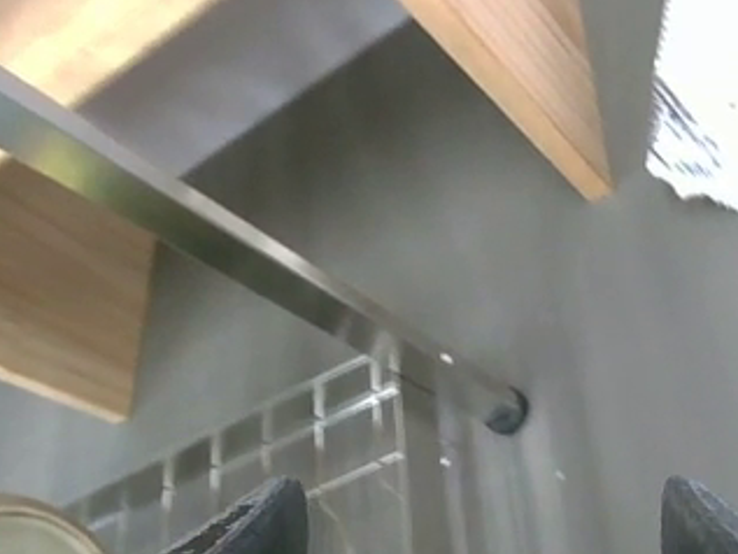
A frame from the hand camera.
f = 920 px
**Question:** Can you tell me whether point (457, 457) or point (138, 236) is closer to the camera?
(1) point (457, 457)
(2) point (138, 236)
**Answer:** (1) point (457, 457)

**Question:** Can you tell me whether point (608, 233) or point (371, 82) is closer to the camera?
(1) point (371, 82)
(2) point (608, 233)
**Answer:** (2) point (608, 233)

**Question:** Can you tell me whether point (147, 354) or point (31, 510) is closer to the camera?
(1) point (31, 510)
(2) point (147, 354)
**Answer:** (1) point (31, 510)

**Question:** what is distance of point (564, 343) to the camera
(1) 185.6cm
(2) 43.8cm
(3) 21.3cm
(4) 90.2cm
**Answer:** (2) 43.8cm

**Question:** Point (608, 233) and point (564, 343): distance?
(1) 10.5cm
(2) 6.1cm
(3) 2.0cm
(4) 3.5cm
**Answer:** (2) 6.1cm

